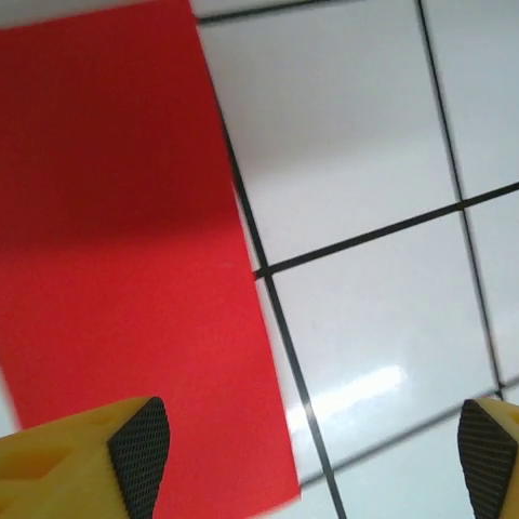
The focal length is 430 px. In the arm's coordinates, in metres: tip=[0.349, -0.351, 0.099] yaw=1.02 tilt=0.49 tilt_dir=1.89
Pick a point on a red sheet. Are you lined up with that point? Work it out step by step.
Red sheet: at (105, 258)
Where the gripper would land: (241, 324)
Gap right in the picture: about -0.051 m
Gap up in the picture: about 0.029 m
Picture right, in the arm's axes = (cos(yaw), sin(yaw)) = (cos(1.02), sin(1.02)) = (0.523, 0.852)
Picture up, in the arm's axes = (-sin(yaw), cos(yaw)) = (-0.852, 0.523)
Move = gap right * picture right + gap up * picture up = -0.051 * (0.523, 0.852) + 0.029 * (-0.852, 0.523) = (-0.051, -0.028) m
Target = tip + move = (0.349, -0.351) + (-0.051, -0.028) = (0.298, -0.379) m
Distance to move = sqrt((-0.051)^2 + (-0.028)^2) = 0.058 m
Lined up (within 0.02 m)? 0.058 >= 0.02, so no
